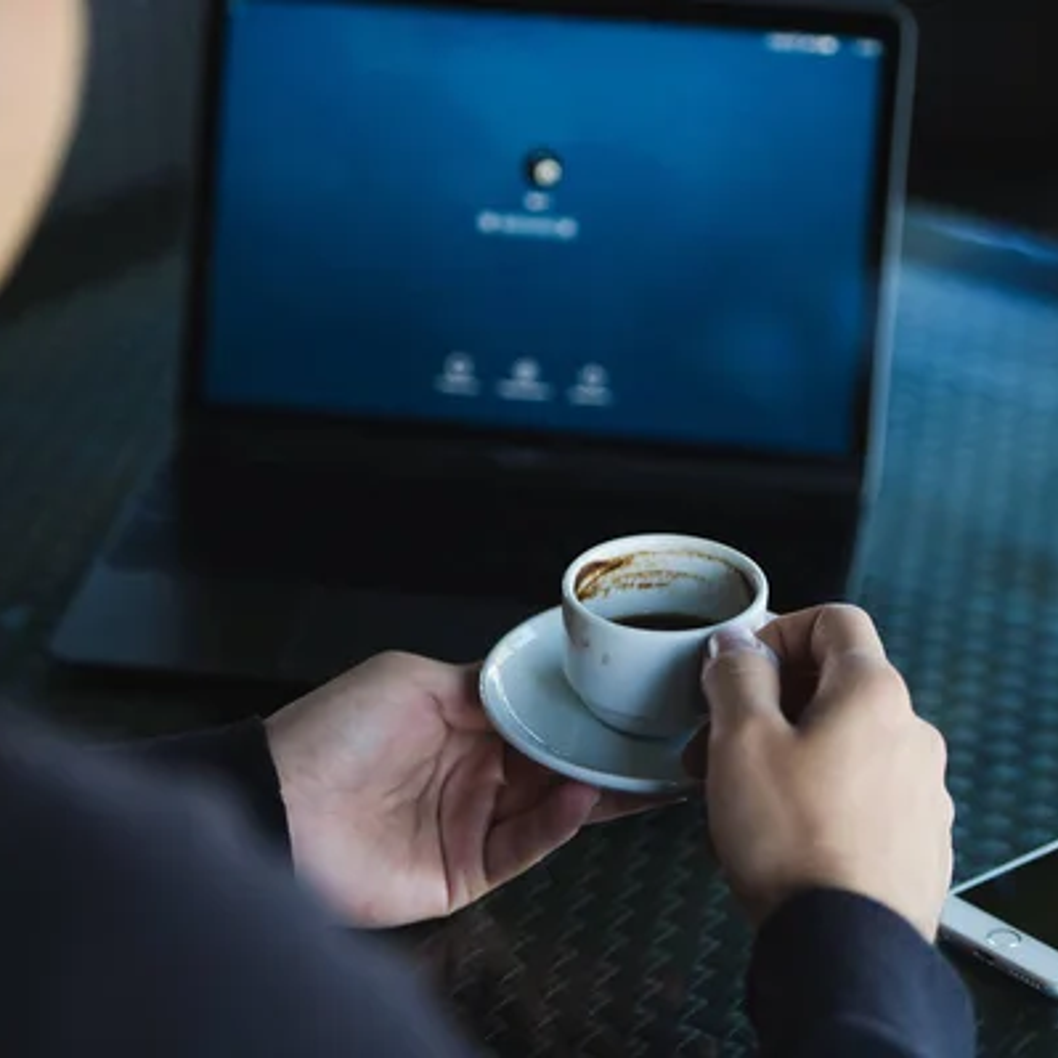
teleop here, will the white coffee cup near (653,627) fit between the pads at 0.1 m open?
Yes.

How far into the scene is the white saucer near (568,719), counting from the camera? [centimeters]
114.8 cm.

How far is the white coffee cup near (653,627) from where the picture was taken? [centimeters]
Depth: 115.6 cm.

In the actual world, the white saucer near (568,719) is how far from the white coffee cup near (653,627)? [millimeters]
It's about 42 mm.

